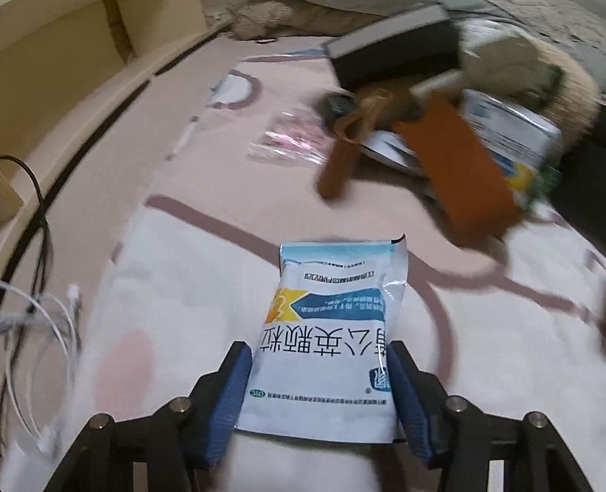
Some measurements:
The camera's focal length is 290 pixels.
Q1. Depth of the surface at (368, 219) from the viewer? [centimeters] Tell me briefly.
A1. The distance between the lens and the surface at (368, 219) is 16.5 cm.

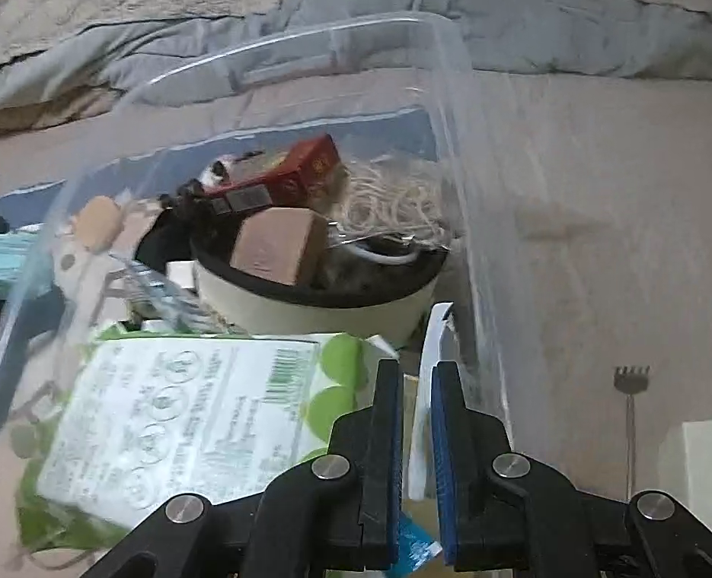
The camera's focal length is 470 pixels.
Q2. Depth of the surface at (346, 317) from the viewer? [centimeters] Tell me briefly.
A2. The distance between the lens and the surface at (346, 317) is 25.0 cm.

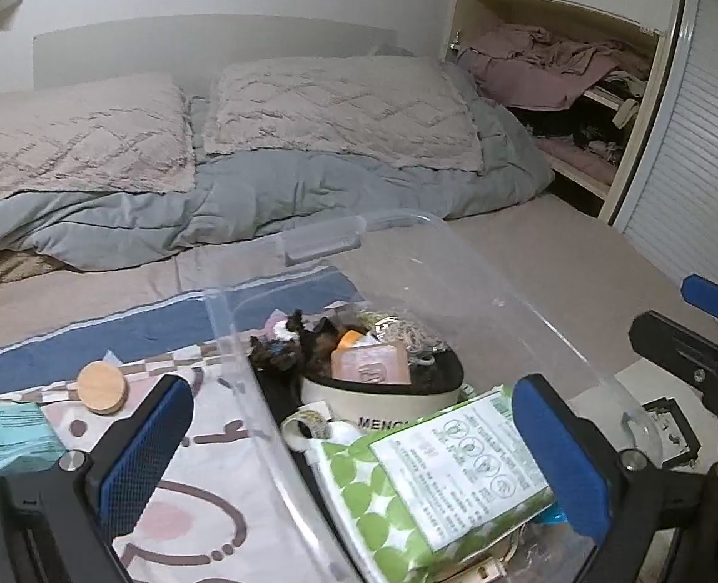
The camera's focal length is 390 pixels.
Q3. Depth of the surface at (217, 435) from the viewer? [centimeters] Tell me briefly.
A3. The distance between the lens and the surface at (217, 435) is 40.0 cm.

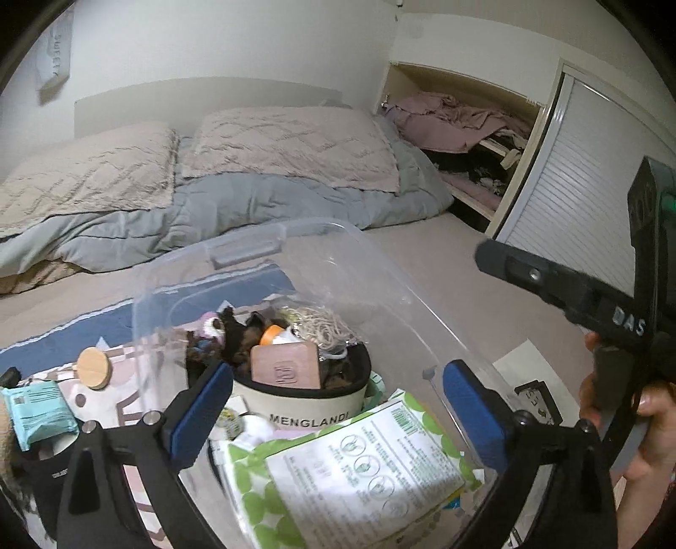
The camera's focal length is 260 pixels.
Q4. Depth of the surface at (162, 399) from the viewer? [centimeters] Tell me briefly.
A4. The distance between the lens and the surface at (162, 399) is 14.6 cm.

